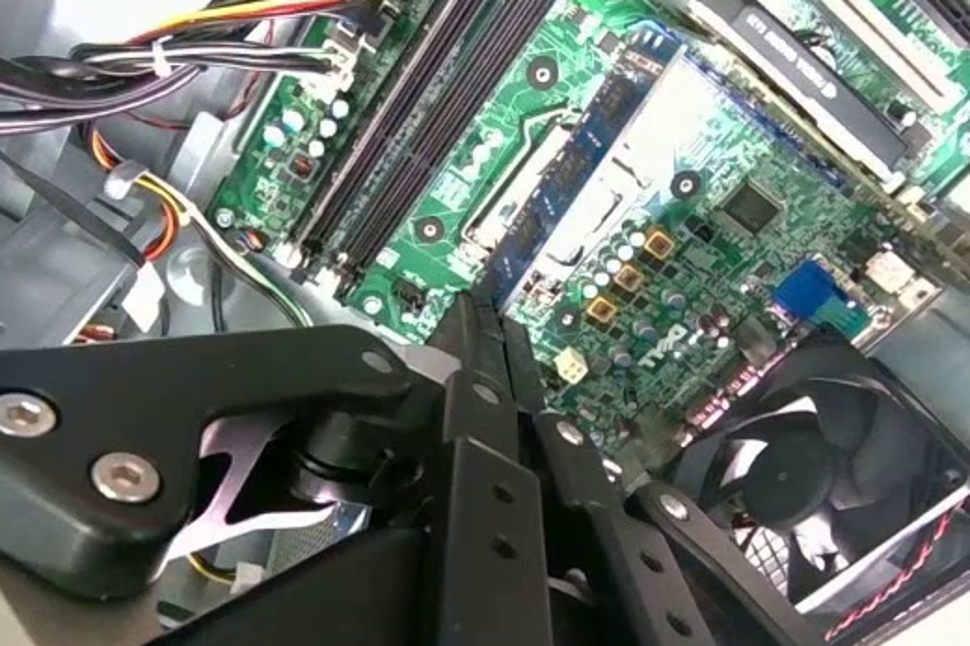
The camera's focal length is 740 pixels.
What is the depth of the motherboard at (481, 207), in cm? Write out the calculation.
Actual size ≈ 26.4 cm
Edge pixels: (211, 207), (935, 207)
Size in the image = 935 - 211 = 724 px
Depth = focal length × actual size / size in the image = 740 × 26.4 / 724 = 27.0 cm
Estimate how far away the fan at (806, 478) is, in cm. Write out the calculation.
Actual size ≈ 6.7 cm
Edge pixels: (750, 530), (897, 396)
Size in the image = √((897 - 750)² + (530 - 396)²) = 199 px
Depth = focal length × actual size / size in the image = 740 × 6.7 / 199 = 24.9 cm
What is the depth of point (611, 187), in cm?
29.5
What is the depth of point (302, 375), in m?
0.105
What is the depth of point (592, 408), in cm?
36.1
